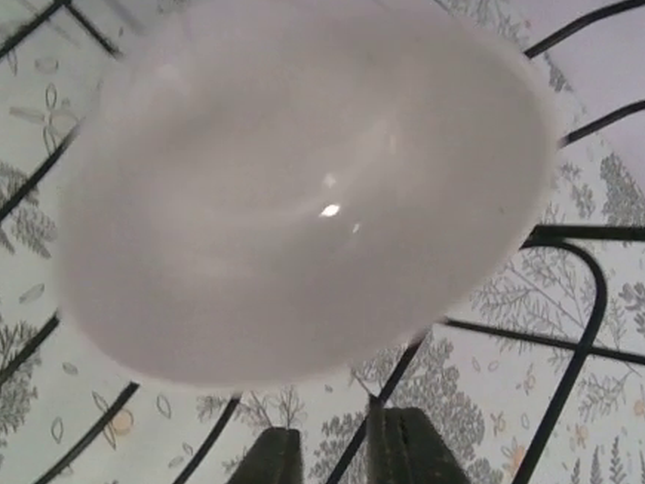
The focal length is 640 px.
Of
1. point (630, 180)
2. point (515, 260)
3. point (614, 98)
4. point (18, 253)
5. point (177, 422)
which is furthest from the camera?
point (630, 180)

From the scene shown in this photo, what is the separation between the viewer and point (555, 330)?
32.9 centimetres

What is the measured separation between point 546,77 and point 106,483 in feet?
0.90

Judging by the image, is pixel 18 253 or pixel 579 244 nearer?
pixel 18 253

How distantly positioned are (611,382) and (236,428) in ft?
0.77

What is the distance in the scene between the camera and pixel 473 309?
0.29 metres

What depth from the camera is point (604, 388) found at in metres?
0.35

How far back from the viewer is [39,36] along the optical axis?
186 mm

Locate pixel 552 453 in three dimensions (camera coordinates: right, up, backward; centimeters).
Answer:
(11.8, -10.9, -32.8)

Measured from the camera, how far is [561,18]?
1.008 ft

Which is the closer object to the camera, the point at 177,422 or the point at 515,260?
the point at 177,422

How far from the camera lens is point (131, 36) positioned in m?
0.20

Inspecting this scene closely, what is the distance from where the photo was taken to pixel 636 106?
1.055ft

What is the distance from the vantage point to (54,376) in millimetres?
190

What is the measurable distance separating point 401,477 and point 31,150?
6.21 inches

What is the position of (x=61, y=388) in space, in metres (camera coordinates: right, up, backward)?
(-0.078, -0.044, -0.191)

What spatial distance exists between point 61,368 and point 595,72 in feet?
0.92
